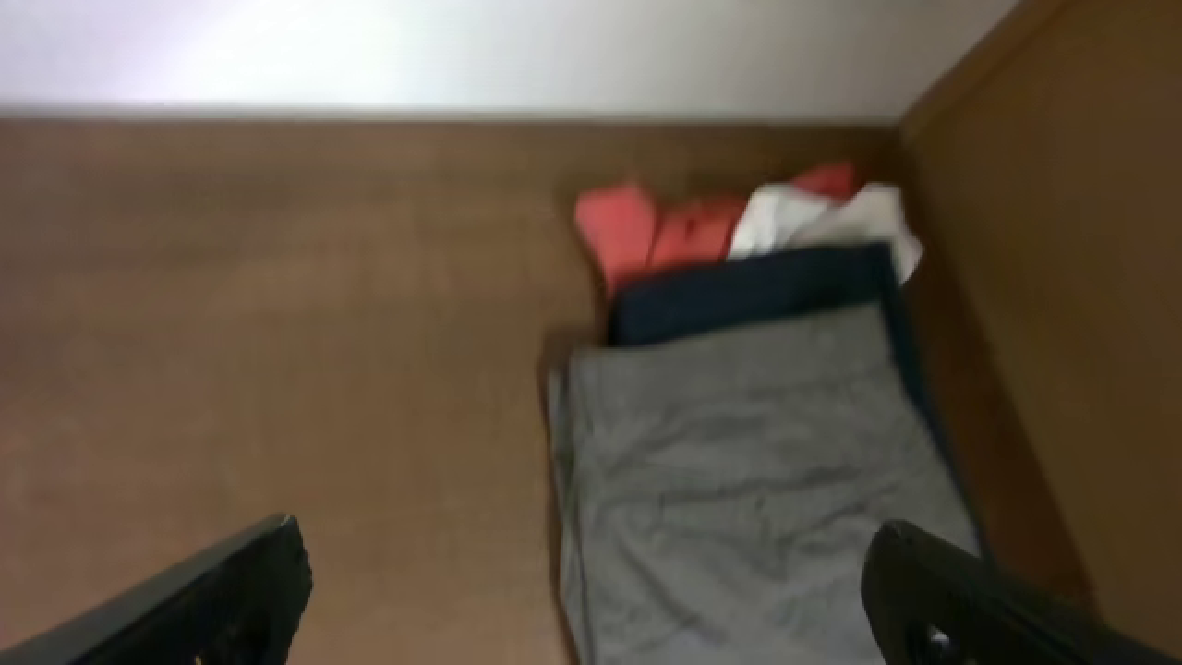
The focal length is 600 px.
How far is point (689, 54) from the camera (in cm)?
45.0
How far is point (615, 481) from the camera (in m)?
0.34
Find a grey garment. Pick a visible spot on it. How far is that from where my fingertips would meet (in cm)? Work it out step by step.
Where the fingertips would meet: at (584, 550), depth ~ 9.5 cm
Grey garment: at (745, 451), depth ~ 36.1 cm
Forward = object depth - fingertip depth = 36.1 - 9.5 = 26.6 cm
Right of the fingertips ~ 9.6 cm
Down from the fingertips ~ 3.8 cm
Total distance = sqrt(forward**2 + right**2 + down**2) = sqrt(26.6**2 + 9.6**2 + 3.8**2) = 28.5 cm
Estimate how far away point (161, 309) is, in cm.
35.4
